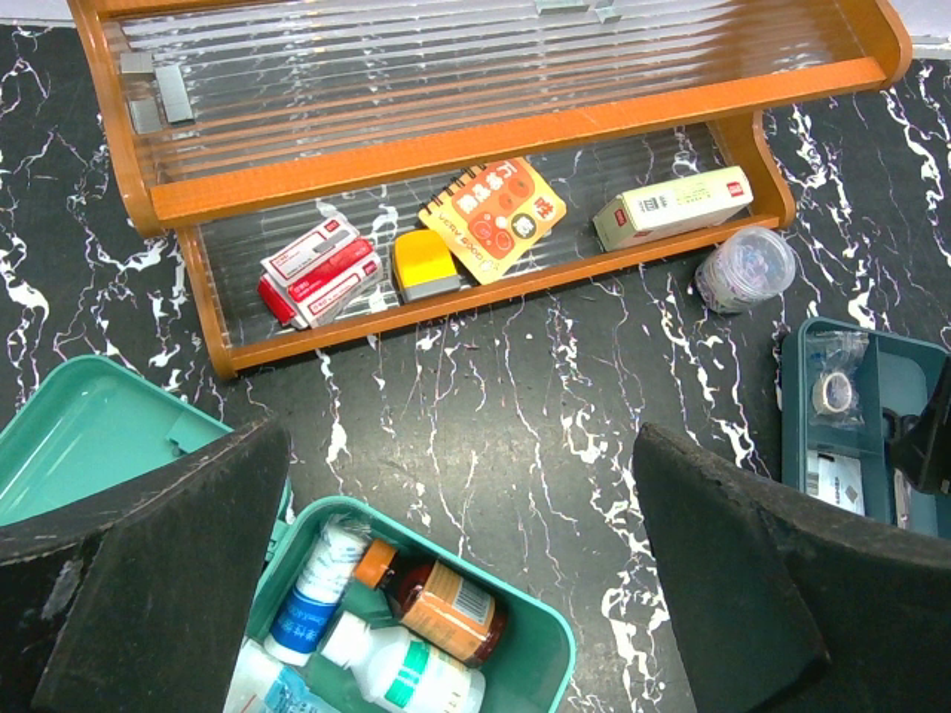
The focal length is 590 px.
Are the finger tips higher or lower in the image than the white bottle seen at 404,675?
higher
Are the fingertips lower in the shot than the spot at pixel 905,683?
no
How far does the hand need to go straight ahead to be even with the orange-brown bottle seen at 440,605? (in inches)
1.3in
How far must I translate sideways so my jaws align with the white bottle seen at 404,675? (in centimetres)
left: 3.3cm
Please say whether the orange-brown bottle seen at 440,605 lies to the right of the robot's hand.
no
